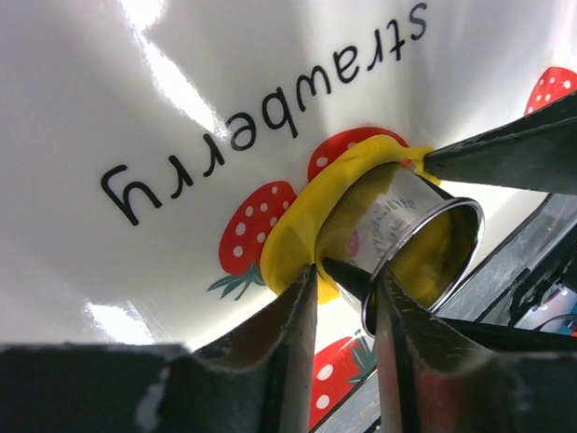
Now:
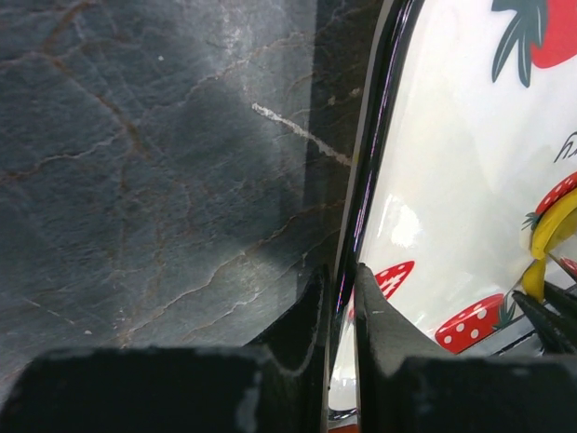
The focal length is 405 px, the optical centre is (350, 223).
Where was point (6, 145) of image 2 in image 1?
out of view
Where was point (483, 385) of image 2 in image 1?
on the gripper
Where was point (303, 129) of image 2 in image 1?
out of view
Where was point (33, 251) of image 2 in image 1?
out of view
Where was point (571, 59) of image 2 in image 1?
out of view
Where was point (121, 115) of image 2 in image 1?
out of view
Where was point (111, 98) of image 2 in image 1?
out of view
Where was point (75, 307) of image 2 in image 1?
out of view
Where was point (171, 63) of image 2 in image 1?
out of view
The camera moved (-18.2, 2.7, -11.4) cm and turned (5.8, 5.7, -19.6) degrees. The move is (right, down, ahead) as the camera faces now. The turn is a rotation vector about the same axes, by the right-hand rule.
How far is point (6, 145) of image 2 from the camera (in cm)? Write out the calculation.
Same point in image 1: out of view, so can't triangulate
Depth by eye ≈ 7.2 cm
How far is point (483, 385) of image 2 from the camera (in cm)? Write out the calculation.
Same point in image 1: it moves with the camera, so can't triangulate
Depth by eye ≈ 3.2 cm
